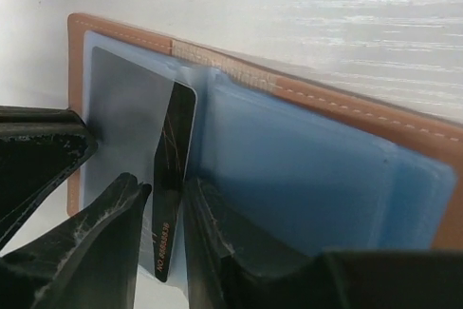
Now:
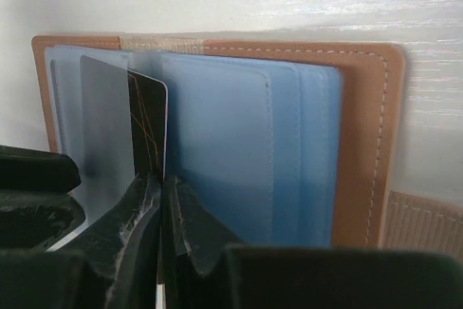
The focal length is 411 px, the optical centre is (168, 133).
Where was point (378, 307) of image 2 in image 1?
on the gripper
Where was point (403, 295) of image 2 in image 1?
on the gripper
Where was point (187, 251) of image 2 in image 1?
on the gripper
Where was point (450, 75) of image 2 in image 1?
out of view
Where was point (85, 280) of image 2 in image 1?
on the gripper
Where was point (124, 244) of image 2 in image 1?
on the gripper
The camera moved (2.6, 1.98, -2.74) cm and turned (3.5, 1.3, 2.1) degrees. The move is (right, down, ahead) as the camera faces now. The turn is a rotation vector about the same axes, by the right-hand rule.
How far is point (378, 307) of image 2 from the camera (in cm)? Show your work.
Match in image 1: it moves with the camera, so can't triangulate
Depth: about 3.1 cm
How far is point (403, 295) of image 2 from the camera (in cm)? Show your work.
Match in image 1: it moves with the camera, so can't triangulate
Depth: about 3.2 cm
